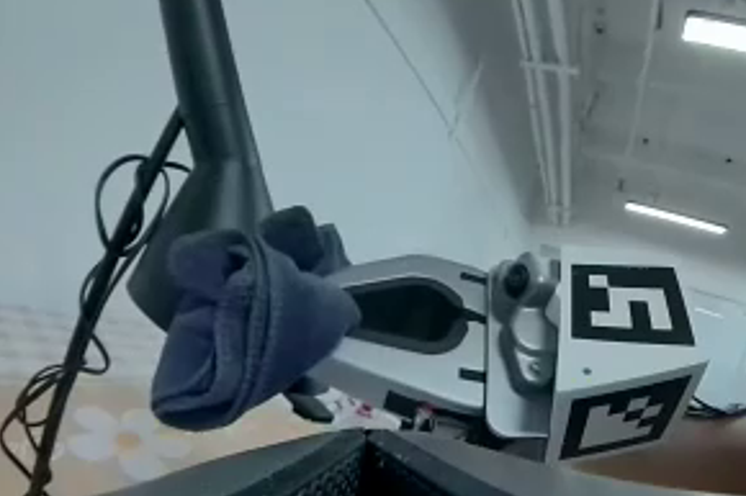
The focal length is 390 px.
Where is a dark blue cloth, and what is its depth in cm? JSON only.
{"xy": [258, 317], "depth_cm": 15.2}
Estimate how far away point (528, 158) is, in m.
4.435
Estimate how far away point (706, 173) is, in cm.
362.7
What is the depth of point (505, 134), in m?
3.476
